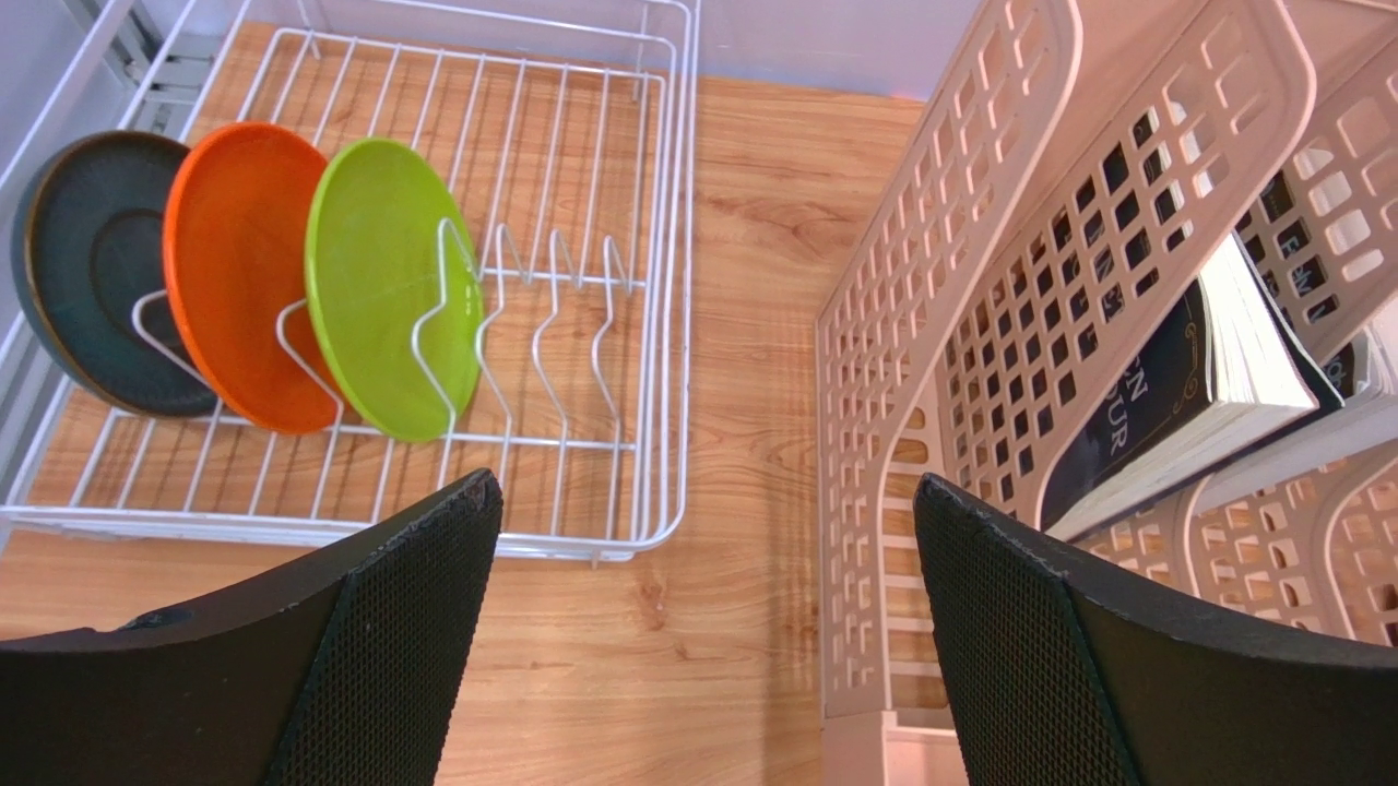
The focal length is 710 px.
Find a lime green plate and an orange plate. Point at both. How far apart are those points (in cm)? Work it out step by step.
Lime green plate: at (380, 205), depth ≈ 34.0 cm
Orange plate: at (249, 173), depth ≈ 32.8 cm
Offset in the image plane ≈ 5.7 cm
Depth offset = 34.0 - 32.8 = 1.2 cm
Distance = √(offset in the image plane² + depth offset²) = √(5.7² + 1.2²) = 5.8 cm
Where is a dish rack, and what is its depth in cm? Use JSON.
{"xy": [536, 91], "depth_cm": 53.9}
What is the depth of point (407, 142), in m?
0.498
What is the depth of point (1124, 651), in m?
0.073
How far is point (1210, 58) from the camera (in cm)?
26.5
